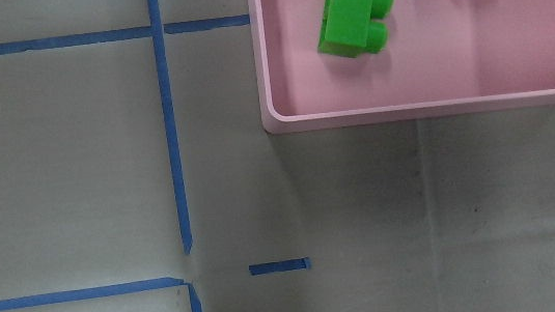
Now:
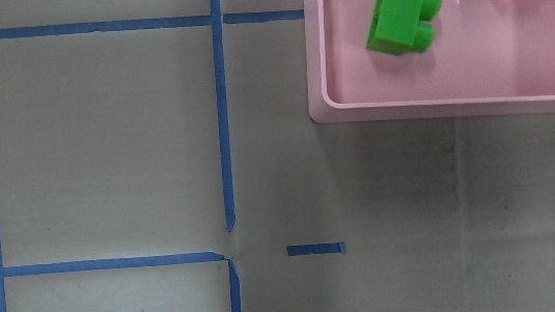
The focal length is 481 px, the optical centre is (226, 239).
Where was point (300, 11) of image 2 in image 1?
[245, 17]
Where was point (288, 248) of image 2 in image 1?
[251, 267]
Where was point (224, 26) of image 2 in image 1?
[166, 37]
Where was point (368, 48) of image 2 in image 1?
[320, 51]
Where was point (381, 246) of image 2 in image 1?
[348, 259]
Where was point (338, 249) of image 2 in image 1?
[303, 265]
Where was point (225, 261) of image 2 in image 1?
[185, 286]
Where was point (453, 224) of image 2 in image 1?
[422, 231]
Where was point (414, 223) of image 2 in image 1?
[381, 232]
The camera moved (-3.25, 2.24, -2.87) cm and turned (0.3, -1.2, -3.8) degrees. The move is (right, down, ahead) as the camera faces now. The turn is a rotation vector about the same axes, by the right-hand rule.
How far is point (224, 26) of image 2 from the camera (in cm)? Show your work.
Same point in image 1: (166, 37)
Lens distortion: small
Without the rotation = (166, 37) rotated by (-0.3, 1.2, 3.8) degrees = (190, 37)
Parallax in x = 190 - 224 = -34 px
Pixels from centre = 190 - 226 = -36 px
Depth = (focal length * move right - pixels from centre * move ahead) / parallax = (481 * (-3.25) - (-36) * (-2.87)) / (-34) = (-1563.25 - 103.32) / (-34) = -1666.57 / (-34) = 49.0 cm
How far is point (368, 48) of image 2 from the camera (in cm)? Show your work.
Same point in image 1: (320, 51)
Lens distortion: small
Without the rotation = (320, 51) rotated by (-0.3, 1.2, 3.8) degrees = (343, 60)
Parallax in x = 343 - 368 = -25 px
Pixels from centre = 343 - 226 = 117 px
Depth = (focal length * move right - pixels from centre * move ahead) / parallax = (481 * (-3.25) - 117 * (-2.87)) / (-25) = (-1563.25 - (-335.79)) / (-25) = -1227.46 / (-25) = 49.1 cm
